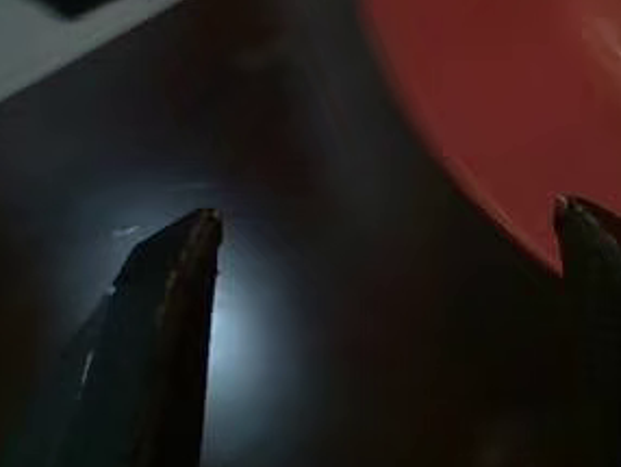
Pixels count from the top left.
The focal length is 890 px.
Give me the depth of the point at (109, 320). -> 8.5 cm
Give me the depth of the point at (185, 281). -> 9.2 cm
Give me the depth of the point at (140, 320). -> 8.4 cm
Give me the depth of the point at (600, 66). -> 19.5 cm
Give me the depth of the point at (576, 79). -> 19.3 cm
Give me the depth of the point at (198, 235). -> 10.1 cm
What's the distance between the point at (600, 66) and the point at (109, 320)? -> 14.5 cm
